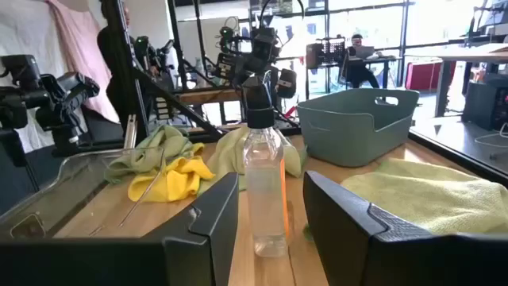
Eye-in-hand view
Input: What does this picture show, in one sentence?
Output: It shows a gripper's view of a wooden tabletop with a bottle, several cloths and a basket, in a bright room with robotic equipment.
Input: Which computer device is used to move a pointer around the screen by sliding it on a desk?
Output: A mouse.
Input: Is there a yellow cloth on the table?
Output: Yes, there is.
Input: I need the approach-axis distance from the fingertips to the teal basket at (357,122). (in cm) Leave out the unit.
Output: 37.7
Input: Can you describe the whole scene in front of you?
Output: A clear bottle with a dark cap stands on a wooden surface between two black gripper fingers. Around it are yellow and greenish cloths, a grey-green basket and a clear container at the left. Behind the table are robotic equipment, large windows and a person sitting with a laptop.
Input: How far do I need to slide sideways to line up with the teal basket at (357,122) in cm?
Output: right by 18.9
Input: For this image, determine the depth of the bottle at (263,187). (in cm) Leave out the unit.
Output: 28.6
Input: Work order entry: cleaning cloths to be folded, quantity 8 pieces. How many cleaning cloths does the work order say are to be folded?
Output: The work order says 8 pieces are to be folded.
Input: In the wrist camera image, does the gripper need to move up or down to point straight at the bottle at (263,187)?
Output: down
